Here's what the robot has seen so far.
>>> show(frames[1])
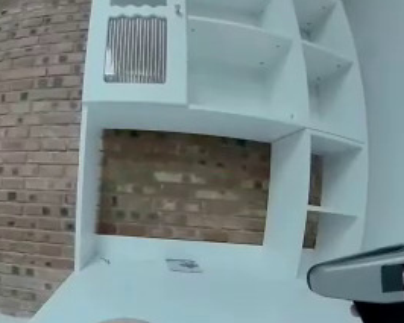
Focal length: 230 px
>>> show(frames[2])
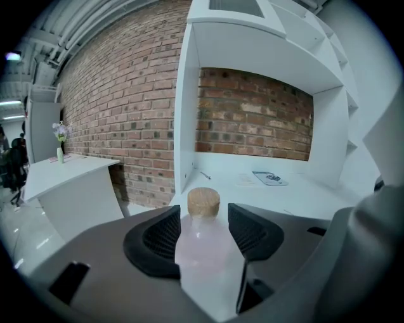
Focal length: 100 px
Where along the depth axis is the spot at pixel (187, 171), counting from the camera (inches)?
That's 12.5 inches.
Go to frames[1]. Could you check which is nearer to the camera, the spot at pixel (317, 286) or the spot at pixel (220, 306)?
The spot at pixel (317, 286) is closest.
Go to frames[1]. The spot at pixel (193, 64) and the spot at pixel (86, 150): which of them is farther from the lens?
The spot at pixel (193, 64) is the farther one.
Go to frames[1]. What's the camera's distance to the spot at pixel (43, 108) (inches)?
Close to 34.3 inches.
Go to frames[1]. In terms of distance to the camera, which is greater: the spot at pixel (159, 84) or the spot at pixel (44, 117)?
The spot at pixel (44, 117) is further.
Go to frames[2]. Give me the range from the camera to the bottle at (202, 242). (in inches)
Looks like 4.8 inches.
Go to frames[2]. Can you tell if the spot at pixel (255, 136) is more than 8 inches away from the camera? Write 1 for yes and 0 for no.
1
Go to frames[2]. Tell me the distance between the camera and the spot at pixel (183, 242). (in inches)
It's about 4.7 inches away.
